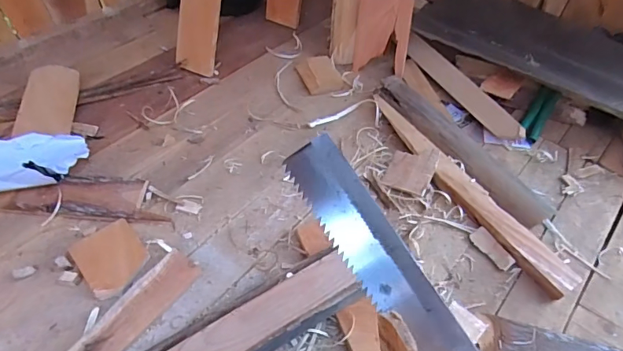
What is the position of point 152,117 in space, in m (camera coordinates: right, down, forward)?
(-0.327, -0.119, 0.916)

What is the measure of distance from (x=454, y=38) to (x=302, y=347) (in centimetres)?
81.4

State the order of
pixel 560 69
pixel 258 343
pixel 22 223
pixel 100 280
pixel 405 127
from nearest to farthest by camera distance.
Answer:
pixel 258 343, pixel 100 280, pixel 22 223, pixel 405 127, pixel 560 69

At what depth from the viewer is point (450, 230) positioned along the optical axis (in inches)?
30.27

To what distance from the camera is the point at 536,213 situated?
77.8 cm

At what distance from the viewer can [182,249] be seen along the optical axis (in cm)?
72.6

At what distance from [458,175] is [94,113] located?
73.0 cm

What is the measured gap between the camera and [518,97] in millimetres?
984

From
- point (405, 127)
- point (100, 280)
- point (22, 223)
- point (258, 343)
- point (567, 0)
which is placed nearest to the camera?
point (258, 343)

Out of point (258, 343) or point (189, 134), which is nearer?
point (258, 343)

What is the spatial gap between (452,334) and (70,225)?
27.11 inches

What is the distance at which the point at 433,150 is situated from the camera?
0.84 meters

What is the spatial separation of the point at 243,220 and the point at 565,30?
938 mm

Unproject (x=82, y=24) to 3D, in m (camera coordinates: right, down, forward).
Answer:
(-0.558, -0.370, 1.091)

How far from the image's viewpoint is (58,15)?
104.6cm

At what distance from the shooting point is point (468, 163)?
2.741 feet

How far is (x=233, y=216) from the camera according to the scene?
778 millimetres

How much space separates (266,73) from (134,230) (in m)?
0.48

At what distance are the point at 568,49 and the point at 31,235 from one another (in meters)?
1.18

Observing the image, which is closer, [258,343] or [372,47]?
[258,343]

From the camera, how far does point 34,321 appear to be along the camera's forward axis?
25.45 inches

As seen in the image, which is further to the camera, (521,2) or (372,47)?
(521,2)

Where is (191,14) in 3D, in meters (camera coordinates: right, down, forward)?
(-0.262, -0.352, 0.974)
